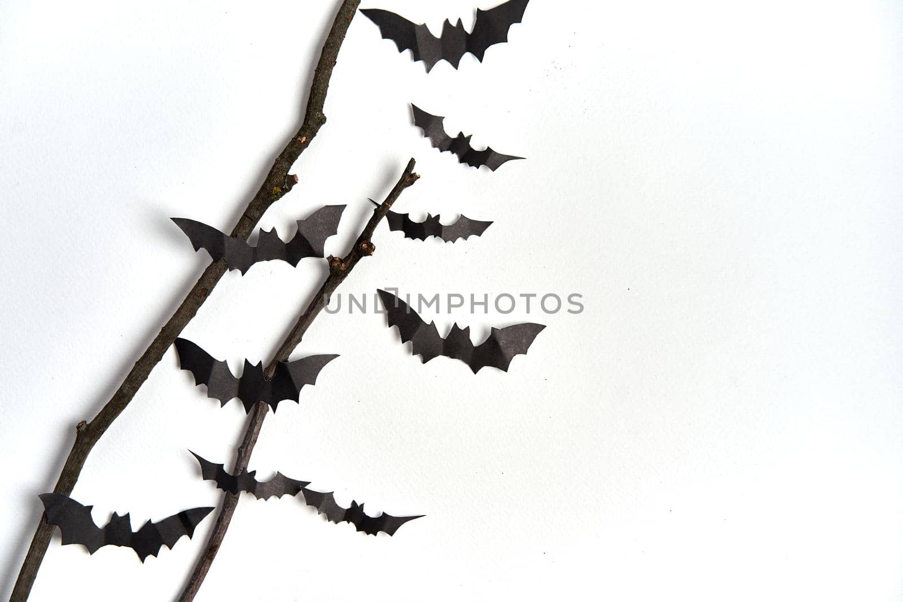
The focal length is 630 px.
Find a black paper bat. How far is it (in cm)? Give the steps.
Location: (118, 526)
Opposite edges: (48, 519), (192, 534)
Apparent size = sqrt((192 - 48)^2 + (534 - 519)^2) = 145 px
True size ≈ 8.4 cm
Distance = focal length * true size / apparent size = 630 * 8.4 / 145 = 36.5 cm
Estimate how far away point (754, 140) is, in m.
0.431
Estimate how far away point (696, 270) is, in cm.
42.6
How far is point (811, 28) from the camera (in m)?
0.431
